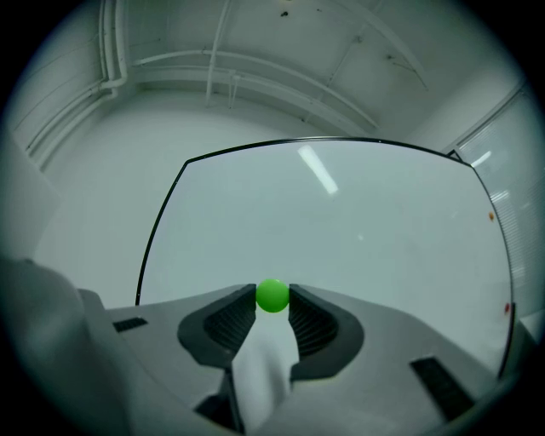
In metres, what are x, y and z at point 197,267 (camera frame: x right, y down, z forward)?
(-0.145, 0.091, 0.213)

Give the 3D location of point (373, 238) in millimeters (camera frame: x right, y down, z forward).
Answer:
(161, 30, 178)

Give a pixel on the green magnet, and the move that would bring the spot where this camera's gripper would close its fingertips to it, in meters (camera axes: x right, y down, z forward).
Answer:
(272, 295), offset (0.006, 0.014, -0.004)

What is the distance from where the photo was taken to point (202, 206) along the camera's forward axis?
27.7cm

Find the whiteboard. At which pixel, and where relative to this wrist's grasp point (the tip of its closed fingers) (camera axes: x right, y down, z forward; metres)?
(341, 222), offset (0.119, -0.047, 0.094)

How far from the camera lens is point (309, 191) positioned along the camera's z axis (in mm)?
239

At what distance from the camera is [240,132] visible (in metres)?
1.09

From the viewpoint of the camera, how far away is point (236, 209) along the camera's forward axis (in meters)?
0.25

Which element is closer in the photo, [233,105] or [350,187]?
[350,187]

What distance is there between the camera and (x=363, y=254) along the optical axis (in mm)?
172

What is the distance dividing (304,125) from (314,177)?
6.316 ft

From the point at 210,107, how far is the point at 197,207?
1.55 metres

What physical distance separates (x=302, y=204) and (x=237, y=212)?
5.01 inches

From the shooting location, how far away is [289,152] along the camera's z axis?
0.981 feet

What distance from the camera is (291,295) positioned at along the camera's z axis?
0.328ft

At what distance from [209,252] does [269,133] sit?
1426mm

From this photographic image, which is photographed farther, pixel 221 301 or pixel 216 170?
pixel 216 170

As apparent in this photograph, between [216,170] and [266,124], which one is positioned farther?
[266,124]

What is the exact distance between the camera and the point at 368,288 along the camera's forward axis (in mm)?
149
